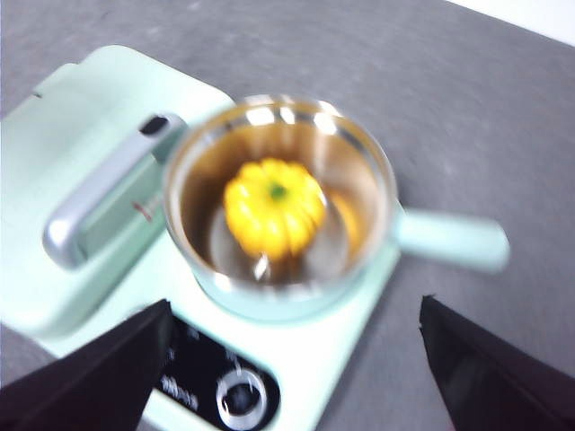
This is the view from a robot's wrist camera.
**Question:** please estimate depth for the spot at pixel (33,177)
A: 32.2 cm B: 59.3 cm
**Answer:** A

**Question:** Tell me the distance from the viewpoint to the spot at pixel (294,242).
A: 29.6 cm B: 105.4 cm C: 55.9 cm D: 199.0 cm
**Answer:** A

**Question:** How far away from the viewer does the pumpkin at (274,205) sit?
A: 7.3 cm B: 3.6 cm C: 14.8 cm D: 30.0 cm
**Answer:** D

